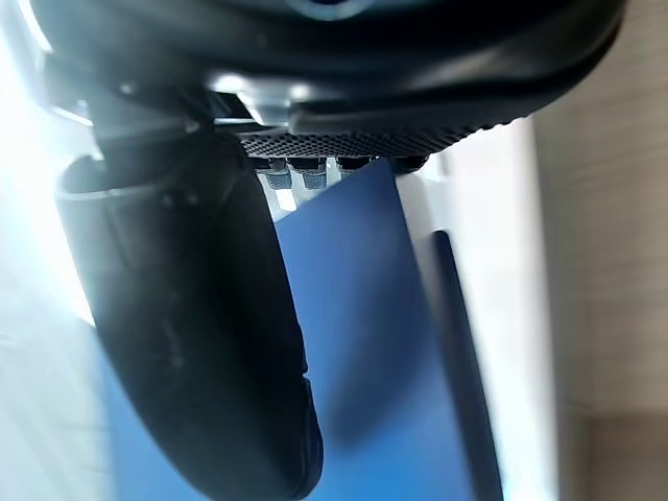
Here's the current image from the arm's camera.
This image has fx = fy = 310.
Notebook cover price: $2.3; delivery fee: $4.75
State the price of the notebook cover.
$2.3

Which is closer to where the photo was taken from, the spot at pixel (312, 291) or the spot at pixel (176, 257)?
the spot at pixel (176, 257)

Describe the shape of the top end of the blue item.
It comes to an angled, pointed corner with straight edges.

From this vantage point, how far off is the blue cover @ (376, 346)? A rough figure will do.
0.11 metres

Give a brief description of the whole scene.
A close-up view shows black gripper parts at the top and left, in front of a flat blue item with a pointed corner. A narrow dark strip lies beside it on a pale surface, with bright light at the left and a blurry brownish area at the right.

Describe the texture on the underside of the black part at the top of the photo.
It has a fine, mesh-like pattern of small repeated bumps or holes.

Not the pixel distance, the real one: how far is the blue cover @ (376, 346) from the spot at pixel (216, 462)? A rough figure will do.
0.06 metres

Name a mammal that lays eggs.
The platypus

